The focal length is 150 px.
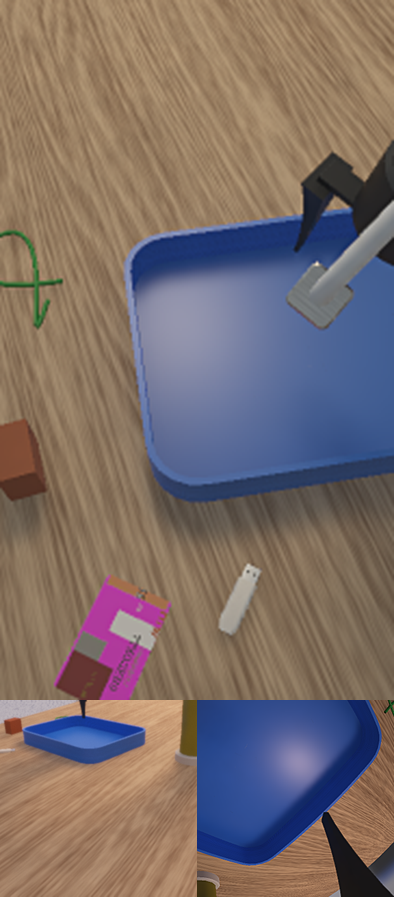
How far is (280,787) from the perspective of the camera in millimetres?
221

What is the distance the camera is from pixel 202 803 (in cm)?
18.3

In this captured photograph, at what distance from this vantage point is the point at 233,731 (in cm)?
15.0

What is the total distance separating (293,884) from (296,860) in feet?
0.602

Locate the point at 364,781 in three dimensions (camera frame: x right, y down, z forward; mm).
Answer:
(148, -35, 300)

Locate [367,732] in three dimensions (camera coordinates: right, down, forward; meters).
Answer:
(0.120, -0.103, 0.212)

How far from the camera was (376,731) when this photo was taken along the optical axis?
0.191 meters

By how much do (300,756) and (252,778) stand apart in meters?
0.072

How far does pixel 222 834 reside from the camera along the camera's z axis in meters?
0.228

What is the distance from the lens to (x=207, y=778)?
0.168 meters

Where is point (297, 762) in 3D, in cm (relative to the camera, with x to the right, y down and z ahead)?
(0.3, -4.9, 20.9)

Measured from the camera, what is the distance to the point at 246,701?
0.448 ft

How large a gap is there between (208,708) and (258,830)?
0.204 meters

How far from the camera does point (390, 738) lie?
26.5 centimetres

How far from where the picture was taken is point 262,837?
268 millimetres
